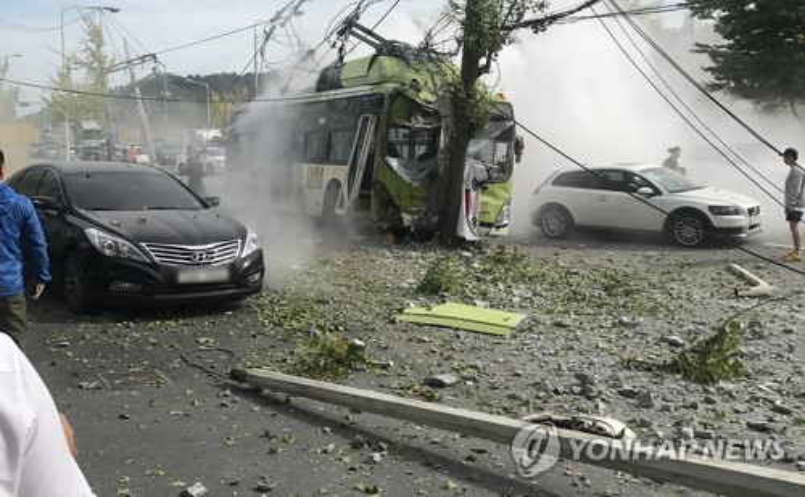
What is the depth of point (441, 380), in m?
5.670
